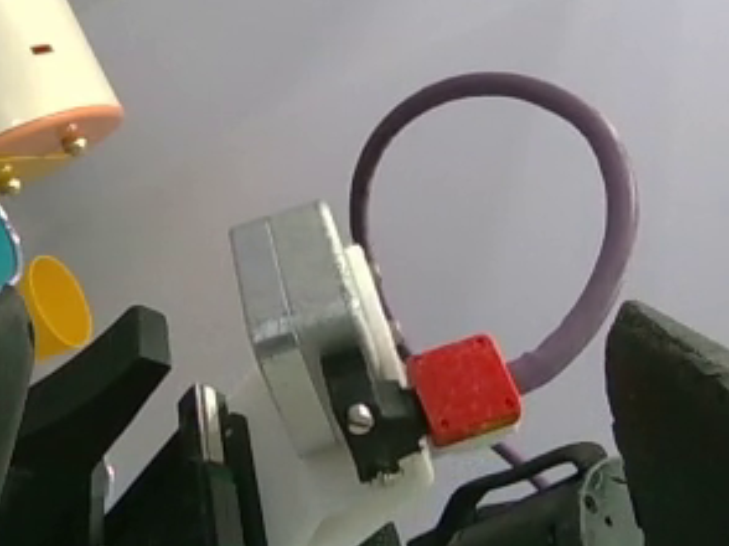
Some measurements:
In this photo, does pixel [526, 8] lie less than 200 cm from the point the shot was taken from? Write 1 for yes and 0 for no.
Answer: 1
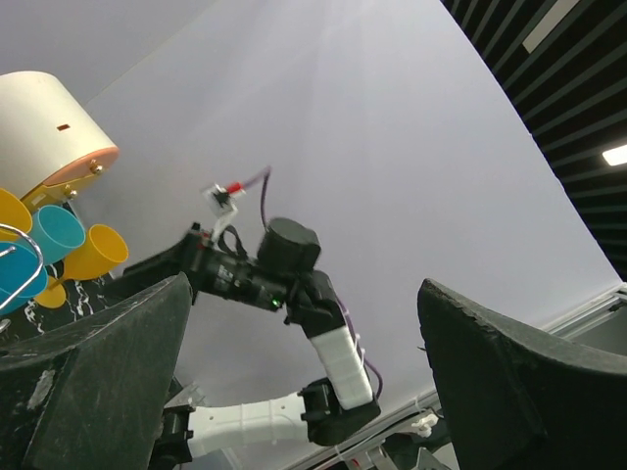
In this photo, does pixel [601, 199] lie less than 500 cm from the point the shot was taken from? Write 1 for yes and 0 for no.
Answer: 1
